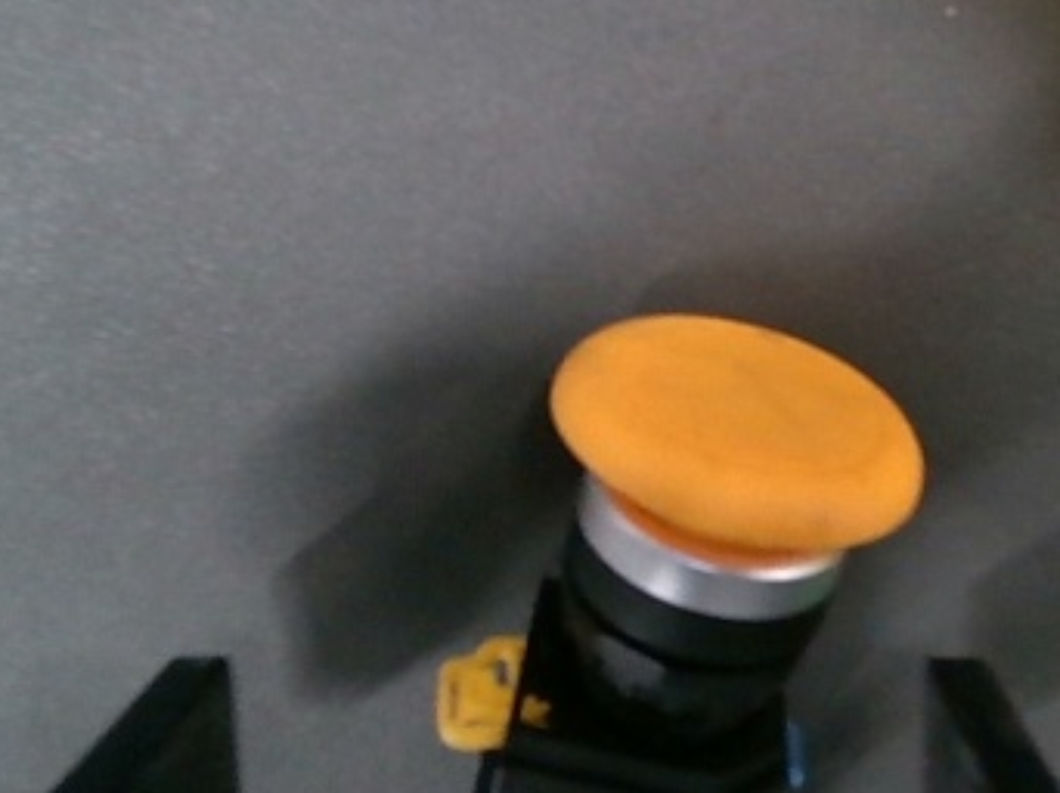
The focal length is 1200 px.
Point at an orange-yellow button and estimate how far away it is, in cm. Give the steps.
Location: (739, 432)
Edge pixels: (552, 388), (922, 480)
Size in pixels = √((922 - 552)² + (480 - 388)²) = 381 px
True size ≈ 3.9 cm
Distance = focal length × true size / size in pixels = 1200 × 3.9 / 381 = 12.3 cm
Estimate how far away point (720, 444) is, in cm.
12.0
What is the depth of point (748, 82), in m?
0.133
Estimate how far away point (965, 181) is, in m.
0.136
